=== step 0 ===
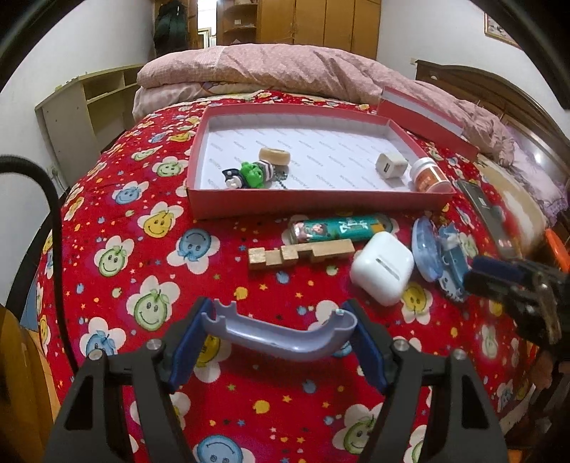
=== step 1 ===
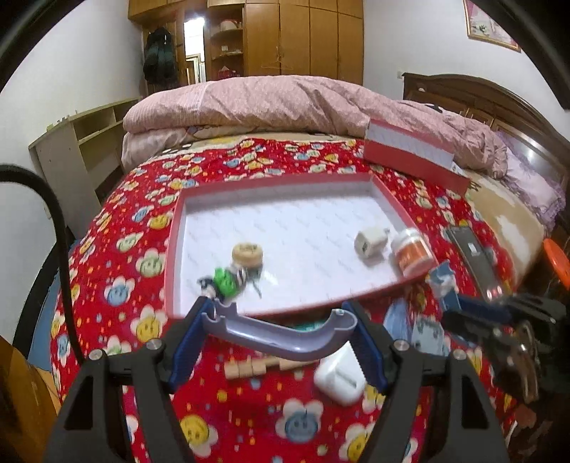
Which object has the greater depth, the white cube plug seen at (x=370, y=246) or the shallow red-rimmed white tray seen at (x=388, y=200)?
The shallow red-rimmed white tray.

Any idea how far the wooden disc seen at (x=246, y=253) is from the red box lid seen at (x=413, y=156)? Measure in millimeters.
412 millimeters.

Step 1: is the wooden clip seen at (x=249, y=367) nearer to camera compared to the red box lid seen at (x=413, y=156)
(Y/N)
Y.

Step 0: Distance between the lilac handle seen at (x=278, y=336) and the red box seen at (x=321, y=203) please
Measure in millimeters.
109 millimeters.

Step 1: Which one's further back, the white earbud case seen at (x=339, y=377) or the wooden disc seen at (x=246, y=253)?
The wooden disc.

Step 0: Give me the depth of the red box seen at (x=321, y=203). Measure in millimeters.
170 millimeters.

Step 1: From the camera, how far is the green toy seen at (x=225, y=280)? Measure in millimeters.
193 millimeters.

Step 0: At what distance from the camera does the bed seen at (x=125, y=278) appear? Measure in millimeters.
135 millimeters.

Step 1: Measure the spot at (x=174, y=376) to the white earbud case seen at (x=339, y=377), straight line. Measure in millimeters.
124 millimeters.

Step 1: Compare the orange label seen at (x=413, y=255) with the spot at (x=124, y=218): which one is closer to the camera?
The orange label seen at (x=413, y=255).

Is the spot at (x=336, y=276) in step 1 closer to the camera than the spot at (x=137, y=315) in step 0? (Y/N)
N.

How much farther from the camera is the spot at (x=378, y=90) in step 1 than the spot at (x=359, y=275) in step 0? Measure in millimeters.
1961 millimeters.

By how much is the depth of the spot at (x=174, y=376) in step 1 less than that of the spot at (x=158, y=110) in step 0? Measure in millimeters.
382 millimeters.

